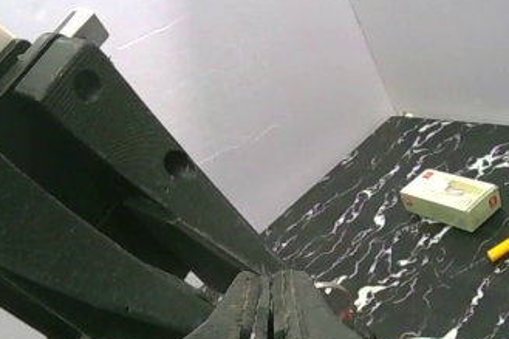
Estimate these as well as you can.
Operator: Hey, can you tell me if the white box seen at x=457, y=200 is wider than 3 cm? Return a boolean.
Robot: true
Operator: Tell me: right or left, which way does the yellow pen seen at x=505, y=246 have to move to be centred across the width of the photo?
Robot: left
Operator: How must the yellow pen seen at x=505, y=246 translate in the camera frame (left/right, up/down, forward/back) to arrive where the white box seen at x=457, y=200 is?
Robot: 4 cm to the left, 5 cm up, 6 cm forward
